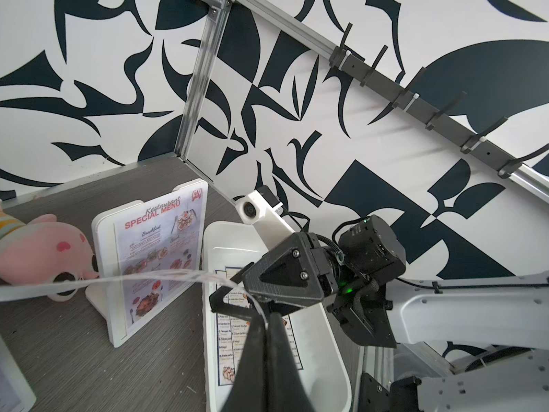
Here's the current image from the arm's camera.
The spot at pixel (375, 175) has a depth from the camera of 55 cm.
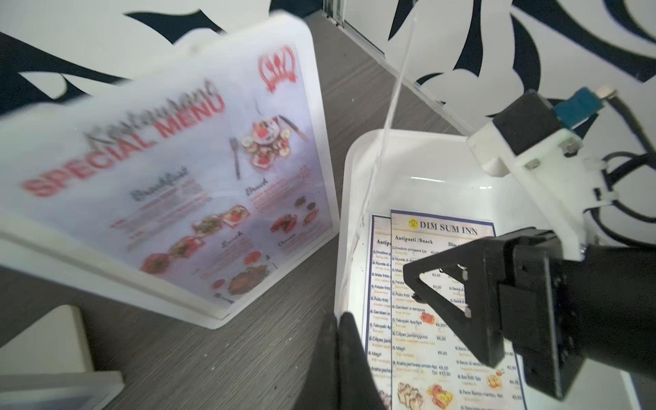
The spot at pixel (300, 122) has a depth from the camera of 14 cm.
